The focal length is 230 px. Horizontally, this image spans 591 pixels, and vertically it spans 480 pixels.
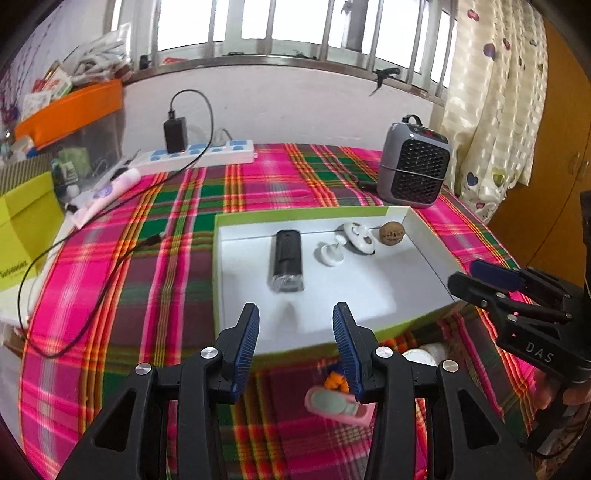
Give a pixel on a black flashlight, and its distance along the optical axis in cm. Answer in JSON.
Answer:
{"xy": [286, 260], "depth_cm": 19.8}

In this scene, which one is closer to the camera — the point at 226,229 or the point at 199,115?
the point at 226,229

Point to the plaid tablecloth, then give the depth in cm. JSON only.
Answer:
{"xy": [148, 295], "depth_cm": 17.9}

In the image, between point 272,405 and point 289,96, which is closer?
point 272,405

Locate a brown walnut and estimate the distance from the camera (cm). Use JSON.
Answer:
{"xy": [392, 232], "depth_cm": 24.5}

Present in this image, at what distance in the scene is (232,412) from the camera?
4.82 inches

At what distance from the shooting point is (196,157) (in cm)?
35.3

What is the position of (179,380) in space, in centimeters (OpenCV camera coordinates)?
(-4.2, 4.7, 6.5)

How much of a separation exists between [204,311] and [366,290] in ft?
0.492

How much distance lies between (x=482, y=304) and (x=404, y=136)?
0.245 m

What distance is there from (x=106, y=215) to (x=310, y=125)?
50.7 centimetres

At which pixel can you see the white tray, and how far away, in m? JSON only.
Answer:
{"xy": [369, 295], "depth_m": 0.205}

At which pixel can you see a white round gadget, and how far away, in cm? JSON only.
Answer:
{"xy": [359, 239], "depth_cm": 23.1}

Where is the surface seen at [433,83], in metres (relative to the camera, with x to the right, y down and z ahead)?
(0.469, -0.572, 0.507)

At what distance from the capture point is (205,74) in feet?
1.243

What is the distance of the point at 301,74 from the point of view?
431mm

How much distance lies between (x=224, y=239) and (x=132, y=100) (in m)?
0.496

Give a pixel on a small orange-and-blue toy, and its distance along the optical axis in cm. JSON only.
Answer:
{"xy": [337, 380], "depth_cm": 13.7}

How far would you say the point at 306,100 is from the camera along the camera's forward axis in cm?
48.1

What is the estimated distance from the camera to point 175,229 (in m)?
0.246

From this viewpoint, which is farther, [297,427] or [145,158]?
[145,158]

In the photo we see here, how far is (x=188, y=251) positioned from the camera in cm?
22.3

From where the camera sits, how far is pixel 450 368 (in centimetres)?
6.1
